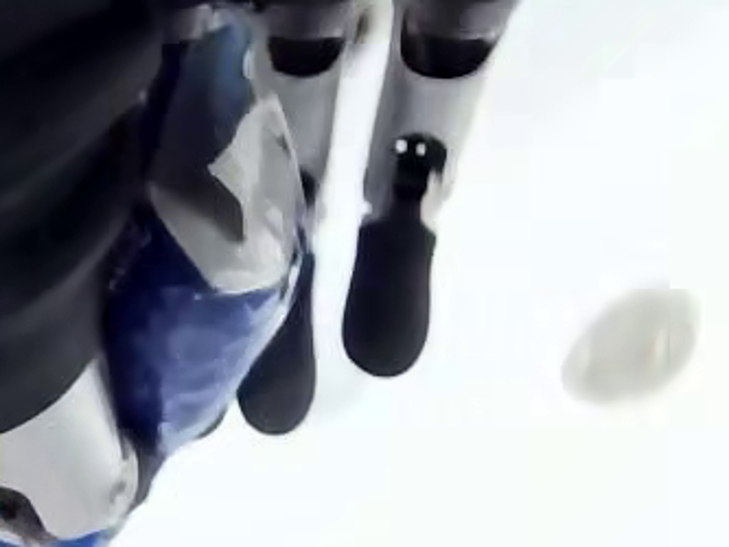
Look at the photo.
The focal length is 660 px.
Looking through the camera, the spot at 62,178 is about six centimetres away.
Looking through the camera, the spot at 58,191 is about six centimetres away.
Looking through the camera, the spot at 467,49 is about eleven centimetres away.
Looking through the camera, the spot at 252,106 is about eight centimetres away.
